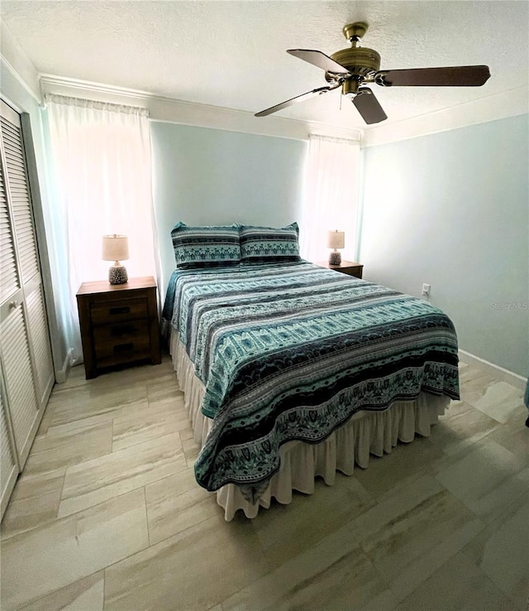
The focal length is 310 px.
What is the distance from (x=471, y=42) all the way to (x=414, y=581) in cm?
267

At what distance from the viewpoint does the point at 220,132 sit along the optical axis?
308 cm

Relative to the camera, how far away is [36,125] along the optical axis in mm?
2271

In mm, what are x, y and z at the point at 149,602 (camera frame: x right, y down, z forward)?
(-421, 1081, 1140)

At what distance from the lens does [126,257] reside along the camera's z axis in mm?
2564

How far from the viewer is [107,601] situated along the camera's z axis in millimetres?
1137

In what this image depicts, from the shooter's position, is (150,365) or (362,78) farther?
(150,365)

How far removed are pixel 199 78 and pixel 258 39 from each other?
728 mm

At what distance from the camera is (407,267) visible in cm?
346

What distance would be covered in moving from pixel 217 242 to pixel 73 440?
189 centimetres

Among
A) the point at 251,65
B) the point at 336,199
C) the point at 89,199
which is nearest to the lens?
the point at 251,65

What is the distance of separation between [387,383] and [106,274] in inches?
97.5

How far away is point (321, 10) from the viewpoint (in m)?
1.49

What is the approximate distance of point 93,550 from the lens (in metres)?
1.30

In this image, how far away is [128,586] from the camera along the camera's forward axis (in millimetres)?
1185

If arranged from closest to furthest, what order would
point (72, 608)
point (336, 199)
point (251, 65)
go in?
point (72, 608)
point (251, 65)
point (336, 199)

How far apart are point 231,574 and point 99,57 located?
2896 mm

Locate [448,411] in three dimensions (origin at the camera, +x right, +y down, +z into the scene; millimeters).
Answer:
(1307, 749, 2221)

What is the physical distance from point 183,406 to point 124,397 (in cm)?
47

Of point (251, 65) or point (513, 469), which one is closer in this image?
point (513, 469)

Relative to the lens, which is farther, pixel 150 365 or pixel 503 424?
pixel 150 365

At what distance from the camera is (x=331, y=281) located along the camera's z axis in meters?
2.49

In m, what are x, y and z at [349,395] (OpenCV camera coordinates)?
(0.43, 0.45, 1.57)
